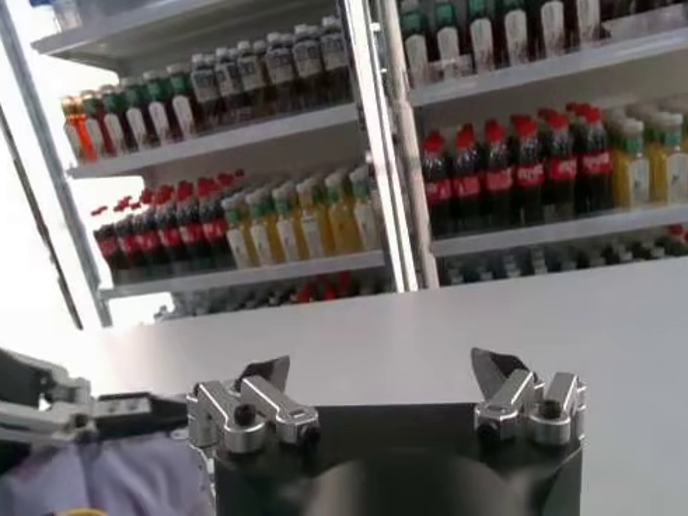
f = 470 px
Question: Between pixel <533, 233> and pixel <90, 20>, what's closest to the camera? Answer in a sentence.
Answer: Of pixel <90, 20> and pixel <533, 233>, the one nearer the lens is pixel <533, 233>.

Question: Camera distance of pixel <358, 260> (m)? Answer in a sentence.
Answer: The distance from the camera to pixel <358, 260> comes out to 1.17m.

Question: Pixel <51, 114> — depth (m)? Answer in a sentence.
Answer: In this image, the depth of pixel <51, 114> is roughly 2.09m.

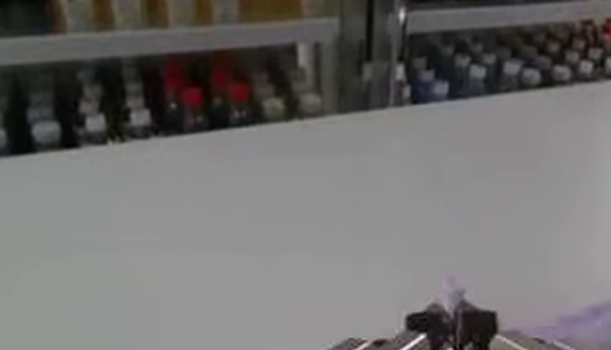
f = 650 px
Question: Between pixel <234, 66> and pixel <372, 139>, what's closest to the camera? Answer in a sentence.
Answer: Of pixel <372, 139> and pixel <234, 66>, the one nearer the lens is pixel <372, 139>.

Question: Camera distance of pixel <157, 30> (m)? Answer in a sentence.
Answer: The distance from the camera to pixel <157, 30> comes out to 1.04m.

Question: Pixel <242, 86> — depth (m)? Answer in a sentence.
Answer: In this image, the depth of pixel <242, 86> is roughly 1.13m.

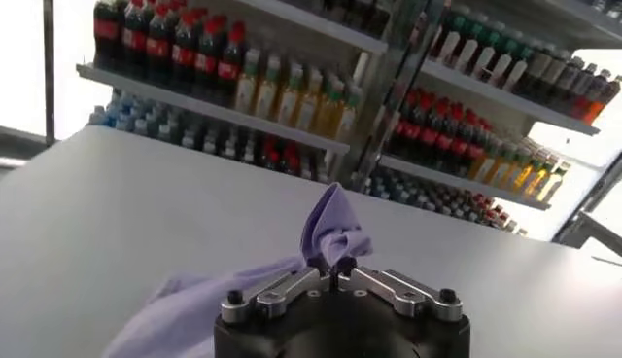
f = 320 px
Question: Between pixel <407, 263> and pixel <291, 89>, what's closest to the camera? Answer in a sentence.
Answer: Of pixel <291, 89> and pixel <407, 263>, the one nearer the lens is pixel <407, 263>.

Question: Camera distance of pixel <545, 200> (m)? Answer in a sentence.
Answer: The distance from the camera to pixel <545, 200> comes out to 1.41m.

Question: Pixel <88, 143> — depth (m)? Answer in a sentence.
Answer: In this image, the depth of pixel <88, 143> is roughly 0.48m.

